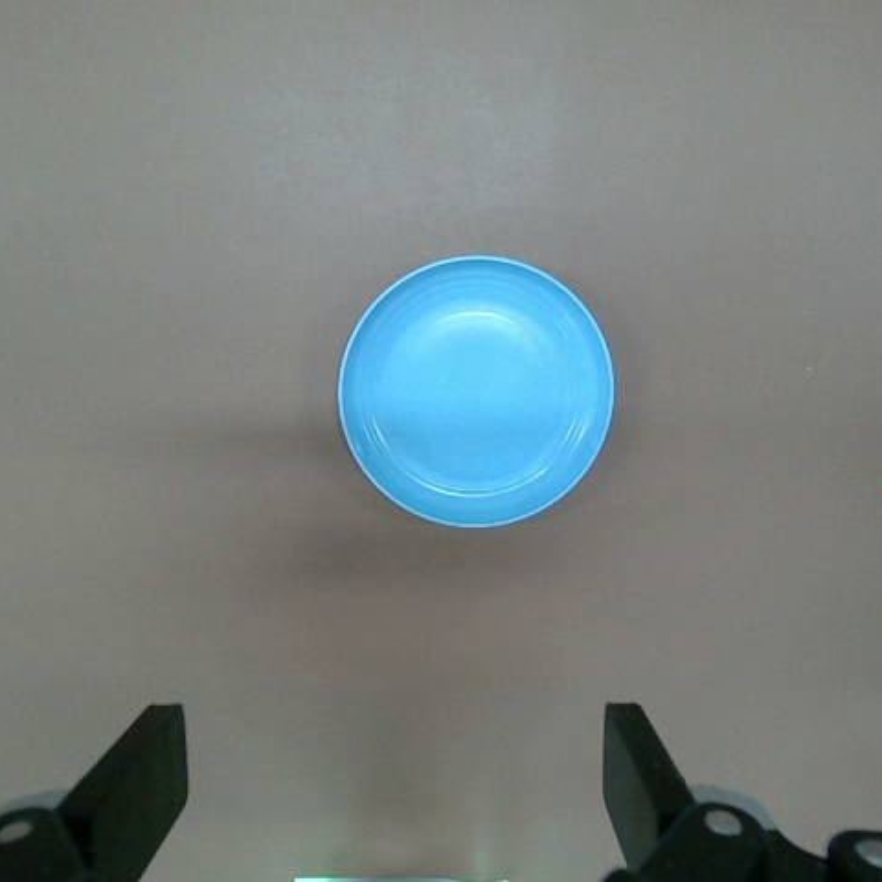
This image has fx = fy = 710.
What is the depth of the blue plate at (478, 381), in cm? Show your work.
True size ≈ 19.7 cm
Edges: (379, 488), (572, 296)
Size in the image = √((572 - 379)² + (488 - 296)²) = 272 px
Depth = focal length · true size / size in the image = 710 · 19.7 / 272 = 51.4 cm
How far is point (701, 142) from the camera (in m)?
0.50
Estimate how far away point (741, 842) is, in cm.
9.9
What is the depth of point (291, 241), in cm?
50.4
